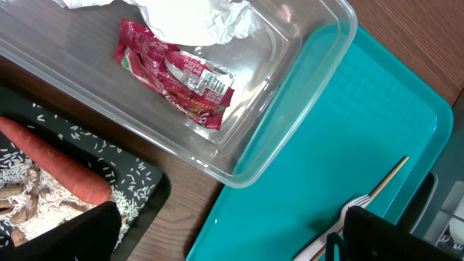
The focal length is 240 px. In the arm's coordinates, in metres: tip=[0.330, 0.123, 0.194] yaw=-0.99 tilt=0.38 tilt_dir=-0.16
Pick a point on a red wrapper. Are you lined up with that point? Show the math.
Red wrapper: at (175, 72)
Going straight down, the gripper lands at: (188, 130)
Offset right in the image ~ -0.014 m
Offset up in the image ~ 0.066 m
Image right, in the arm's axes = (cos(yaw), sin(yaw)) = (cos(-0.99), sin(-0.99)) = (0.549, -0.836)
Image up, in the arm's axes = (-sin(yaw), cos(yaw)) = (0.836, 0.549)
Move = offset right * image right + offset up * image up = -0.014 * (0.549, -0.836) + 0.066 * (0.836, 0.549) = (0.047, 0.048) m
New position = tip + move = (0.330, 0.123) + (0.047, 0.048) = (0.377, 0.171) m
Length of the move = sqrt(0.047**2 + 0.048**2) = 0.067 m
Lined up (within 0.02 m)? 0.067 >= 0.02, so no
